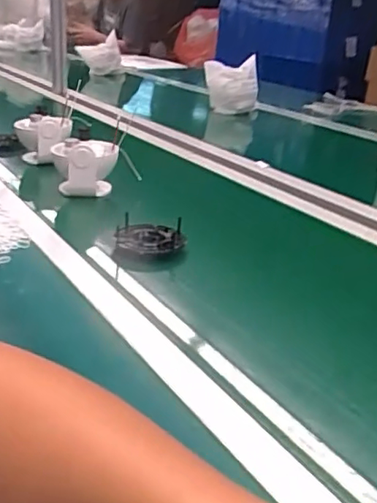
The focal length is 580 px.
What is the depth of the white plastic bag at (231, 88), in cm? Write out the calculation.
Endpoints: (251, 55), (251, 111)
Real span ≈ 16.7 cm
Span in pixels = 111 - 55 = 56 px
Depth = focal length × real span / span in pixels = 580 × 16.7 / 56 = 173.0 cm
